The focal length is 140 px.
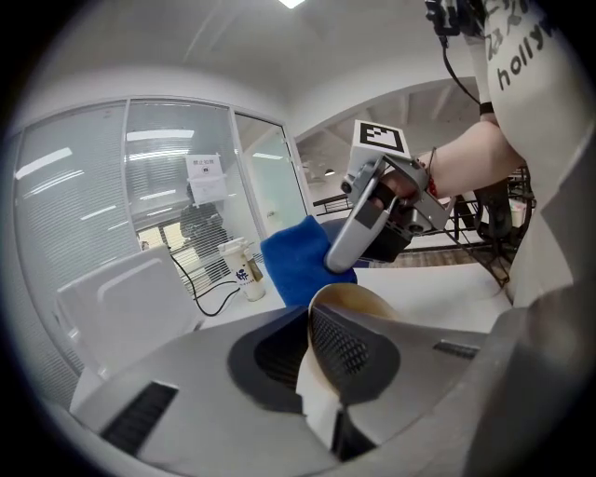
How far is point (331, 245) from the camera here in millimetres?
132

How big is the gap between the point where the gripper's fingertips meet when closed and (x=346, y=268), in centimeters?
3.9

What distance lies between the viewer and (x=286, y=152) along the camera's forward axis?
2007 mm

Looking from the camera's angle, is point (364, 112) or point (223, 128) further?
point (364, 112)

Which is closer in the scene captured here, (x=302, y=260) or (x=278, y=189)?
(x=302, y=260)

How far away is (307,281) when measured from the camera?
0.400 ft

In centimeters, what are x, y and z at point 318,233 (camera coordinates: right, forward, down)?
(1.1, 13.3, -0.1)

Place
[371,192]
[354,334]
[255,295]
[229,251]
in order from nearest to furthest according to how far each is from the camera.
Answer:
1. [354,334]
2. [371,192]
3. [229,251]
4. [255,295]

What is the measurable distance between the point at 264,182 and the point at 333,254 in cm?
187.0

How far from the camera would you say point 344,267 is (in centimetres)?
12.4

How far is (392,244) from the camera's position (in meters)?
0.156

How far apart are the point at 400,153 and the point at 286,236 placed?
0.138 meters

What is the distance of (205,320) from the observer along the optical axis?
0.334 m

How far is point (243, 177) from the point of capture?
4.339 ft

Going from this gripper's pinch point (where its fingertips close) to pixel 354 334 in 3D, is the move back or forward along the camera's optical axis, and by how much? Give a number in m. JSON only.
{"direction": "back", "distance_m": 0.047}

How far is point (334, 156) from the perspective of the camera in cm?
334.3

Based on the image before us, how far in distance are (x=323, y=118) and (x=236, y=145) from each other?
1.351 metres

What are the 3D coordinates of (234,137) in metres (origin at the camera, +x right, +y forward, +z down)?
(-0.775, 1.225, -1.033)

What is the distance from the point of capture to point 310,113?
5.871 feet

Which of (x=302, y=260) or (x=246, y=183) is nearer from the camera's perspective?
(x=302, y=260)

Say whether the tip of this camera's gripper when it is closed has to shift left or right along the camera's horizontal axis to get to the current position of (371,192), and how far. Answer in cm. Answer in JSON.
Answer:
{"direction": "right", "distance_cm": 5.1}

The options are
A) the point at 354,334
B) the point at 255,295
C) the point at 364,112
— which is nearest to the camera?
the point at 354,334

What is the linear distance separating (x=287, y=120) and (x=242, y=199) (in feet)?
5.601

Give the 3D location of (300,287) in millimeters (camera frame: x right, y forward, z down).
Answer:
(-6, 121, 48)

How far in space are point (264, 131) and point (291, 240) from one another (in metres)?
2.237

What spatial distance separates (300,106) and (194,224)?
2.332 m

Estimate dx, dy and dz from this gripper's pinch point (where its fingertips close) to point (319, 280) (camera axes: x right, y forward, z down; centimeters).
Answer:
(0.4, 1.3, -1.1)
